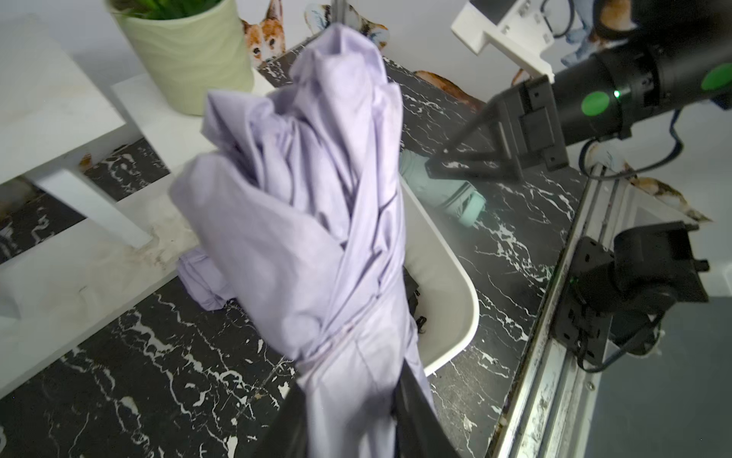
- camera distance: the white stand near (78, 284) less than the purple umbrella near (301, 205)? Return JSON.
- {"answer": false}
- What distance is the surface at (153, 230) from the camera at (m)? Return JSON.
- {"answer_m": 0.371}
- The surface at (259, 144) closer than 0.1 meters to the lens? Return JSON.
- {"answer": true}
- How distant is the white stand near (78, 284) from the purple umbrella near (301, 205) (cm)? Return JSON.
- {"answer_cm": 43.8}
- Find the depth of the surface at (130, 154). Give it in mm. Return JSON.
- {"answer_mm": 442}
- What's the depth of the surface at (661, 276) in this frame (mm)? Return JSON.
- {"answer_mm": 295}
